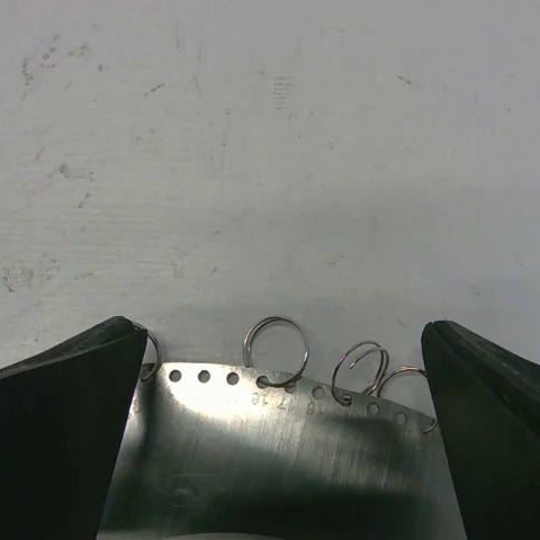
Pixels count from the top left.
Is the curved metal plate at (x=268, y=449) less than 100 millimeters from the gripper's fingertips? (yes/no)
Yes

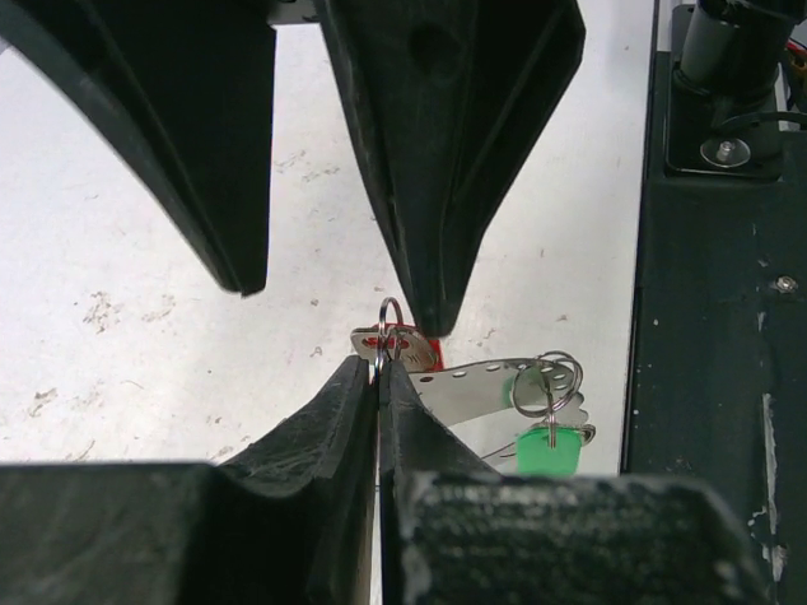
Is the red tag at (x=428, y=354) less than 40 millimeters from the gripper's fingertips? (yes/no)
Yes

